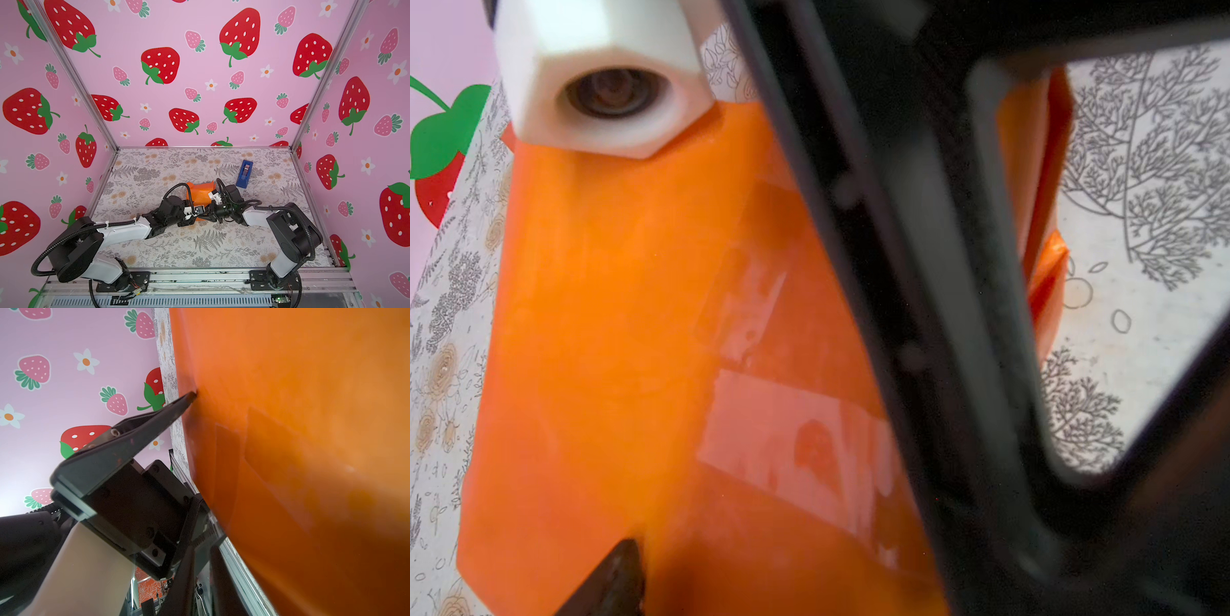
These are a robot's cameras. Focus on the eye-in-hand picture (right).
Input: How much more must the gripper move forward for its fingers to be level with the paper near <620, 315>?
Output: 3.9 cm.
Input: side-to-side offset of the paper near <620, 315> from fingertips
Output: Left 4.3 cm.
